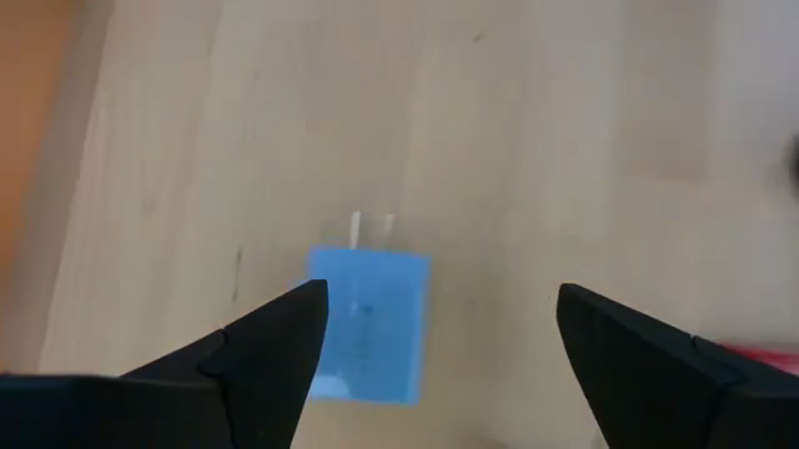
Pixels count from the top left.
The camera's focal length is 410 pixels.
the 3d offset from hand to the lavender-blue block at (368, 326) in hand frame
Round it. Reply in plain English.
2 centimeters to the left, 3 centimeters down and 3 centimeters forward, relative to the hand.
